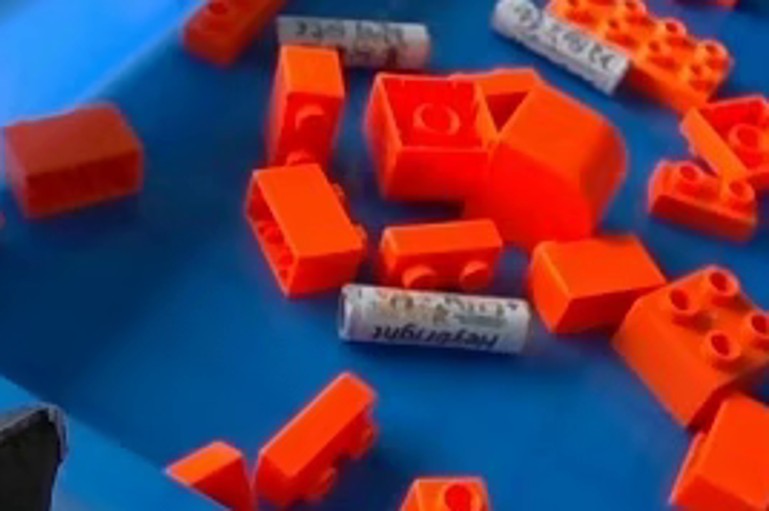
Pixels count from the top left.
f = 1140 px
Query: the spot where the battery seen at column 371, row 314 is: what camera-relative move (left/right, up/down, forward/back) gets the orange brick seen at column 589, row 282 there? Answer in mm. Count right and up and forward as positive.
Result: (-53, -9, -19)
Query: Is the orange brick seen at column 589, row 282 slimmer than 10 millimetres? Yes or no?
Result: No
